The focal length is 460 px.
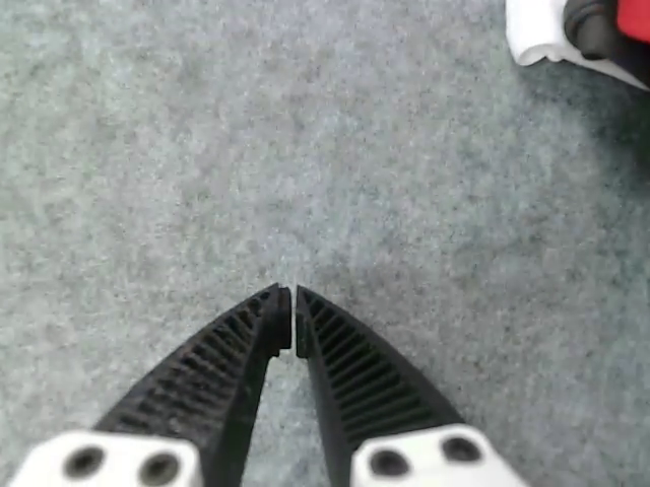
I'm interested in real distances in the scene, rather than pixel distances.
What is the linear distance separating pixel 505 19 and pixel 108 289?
5.60 inches

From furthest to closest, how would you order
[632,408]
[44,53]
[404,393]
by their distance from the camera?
[44,53]
[632,408]
[404,393]

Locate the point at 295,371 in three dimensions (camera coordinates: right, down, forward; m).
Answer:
(-0.007, 0.039, 0.133)

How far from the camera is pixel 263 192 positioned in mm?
138

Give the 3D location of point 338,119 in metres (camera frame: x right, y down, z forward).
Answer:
(0.006, -0.035, 0.138)

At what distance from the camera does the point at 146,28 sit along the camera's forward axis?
14.5 cm

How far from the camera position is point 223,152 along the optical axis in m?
0.140

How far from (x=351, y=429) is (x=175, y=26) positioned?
12.7 cm

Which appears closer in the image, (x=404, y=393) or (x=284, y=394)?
(x=404, y=393)

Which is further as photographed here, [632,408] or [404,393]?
[632,408]

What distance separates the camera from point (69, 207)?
0.142 meters

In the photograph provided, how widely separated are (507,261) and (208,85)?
0.102m

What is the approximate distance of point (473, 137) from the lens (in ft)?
0.439

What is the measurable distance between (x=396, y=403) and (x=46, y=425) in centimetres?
11.1

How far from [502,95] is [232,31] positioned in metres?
0.084

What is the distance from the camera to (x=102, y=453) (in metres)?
0.074

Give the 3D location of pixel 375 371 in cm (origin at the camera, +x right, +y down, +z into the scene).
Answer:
(1.2, 2.8, 9.6)

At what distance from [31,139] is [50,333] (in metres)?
0.061

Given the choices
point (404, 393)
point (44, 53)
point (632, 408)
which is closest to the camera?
point (404, 393)

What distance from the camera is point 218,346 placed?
10.3 centimetres

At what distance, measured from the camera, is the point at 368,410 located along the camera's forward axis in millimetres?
88

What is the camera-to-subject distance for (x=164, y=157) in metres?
0.141
